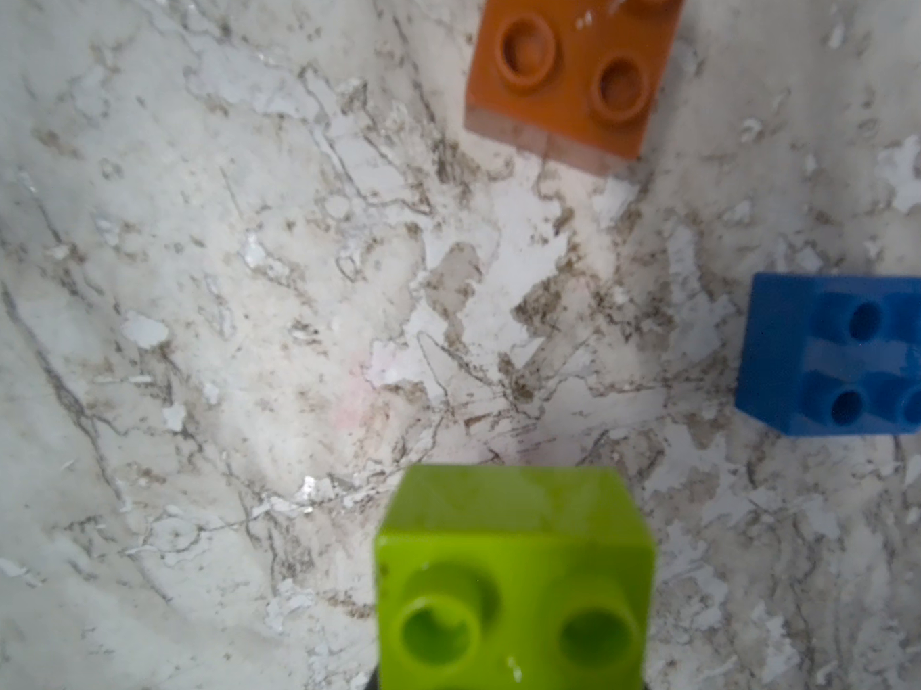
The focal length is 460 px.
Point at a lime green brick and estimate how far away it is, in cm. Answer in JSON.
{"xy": [486, 670], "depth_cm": 5.9}
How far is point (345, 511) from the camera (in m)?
0.11
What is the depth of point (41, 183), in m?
0.09
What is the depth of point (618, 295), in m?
0.11
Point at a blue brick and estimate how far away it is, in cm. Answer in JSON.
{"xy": [842, 337], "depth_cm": 8.8}
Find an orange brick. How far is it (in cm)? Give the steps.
Location: (572, 50)
Endpoints: (477, 42), (658, 86)
Apparent size = √((658 − 477)² + (86 − 42)²) = 186 px
Real size ≈ 3.0 cm
Distance = focal length × real size ÷ apparent size = 460 × 3.0 ÷ 186 = 7.4 cm
